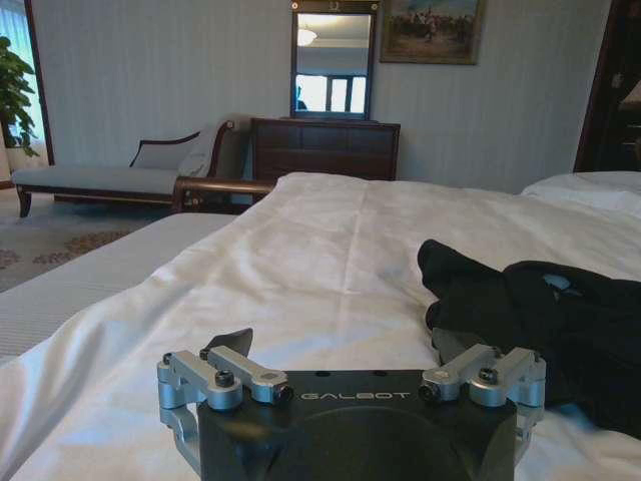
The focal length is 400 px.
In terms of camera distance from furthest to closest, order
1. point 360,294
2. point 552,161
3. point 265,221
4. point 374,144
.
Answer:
point 552,161 → point 374,144 → point 265,221 → point 360,294

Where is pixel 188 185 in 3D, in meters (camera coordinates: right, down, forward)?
(-0.590, -0.268, 1.747)

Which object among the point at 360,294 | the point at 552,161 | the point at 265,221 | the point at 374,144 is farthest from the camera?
the point at 552,161

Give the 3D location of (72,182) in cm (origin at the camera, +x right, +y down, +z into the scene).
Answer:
(-200.1, -51.0, 314.7)

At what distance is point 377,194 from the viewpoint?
1219mm

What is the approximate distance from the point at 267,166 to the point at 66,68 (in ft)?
7.205

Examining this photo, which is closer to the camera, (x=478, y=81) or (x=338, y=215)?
(x=338, y=215)

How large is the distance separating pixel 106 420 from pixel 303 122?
9.733 feet

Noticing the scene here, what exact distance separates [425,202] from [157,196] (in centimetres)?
252.8

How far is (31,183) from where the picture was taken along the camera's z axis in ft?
10.390

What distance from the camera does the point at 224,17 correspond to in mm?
3341

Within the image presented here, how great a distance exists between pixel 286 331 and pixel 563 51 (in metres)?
3.800

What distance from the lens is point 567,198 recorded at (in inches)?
53.54

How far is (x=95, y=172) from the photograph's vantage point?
319.1cm

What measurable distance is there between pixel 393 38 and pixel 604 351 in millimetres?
3466

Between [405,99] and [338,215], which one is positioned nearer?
[338,215]

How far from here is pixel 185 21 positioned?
3.380 meters

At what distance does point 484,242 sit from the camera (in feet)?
2.506

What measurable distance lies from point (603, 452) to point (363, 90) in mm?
3432

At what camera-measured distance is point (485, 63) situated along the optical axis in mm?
3254

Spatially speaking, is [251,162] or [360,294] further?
[251,162]

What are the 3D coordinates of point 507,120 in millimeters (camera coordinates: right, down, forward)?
(1582, -1074, 3357)

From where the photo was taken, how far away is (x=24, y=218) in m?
3.171
